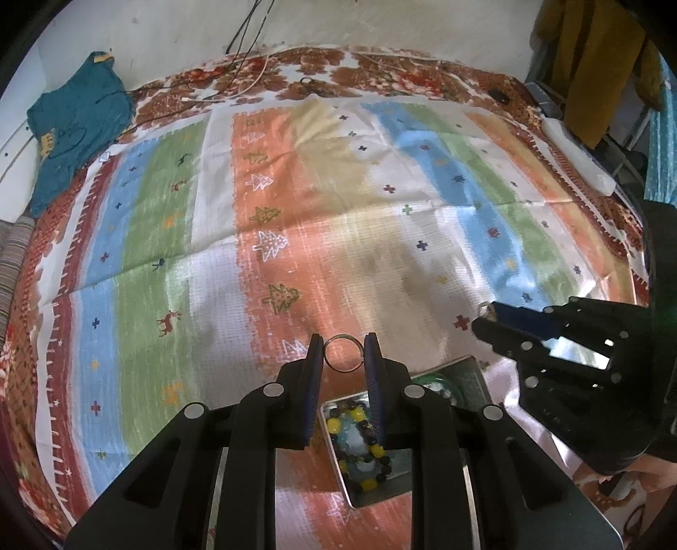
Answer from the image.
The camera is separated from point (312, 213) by 337 millimetres.
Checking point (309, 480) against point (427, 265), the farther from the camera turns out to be point (427, 265).
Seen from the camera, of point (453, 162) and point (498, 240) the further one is point (453, 162).
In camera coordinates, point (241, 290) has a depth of 278 millimetres.
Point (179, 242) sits 295 millimetres from the camera.
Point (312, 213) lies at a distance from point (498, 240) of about 288 millimetres.
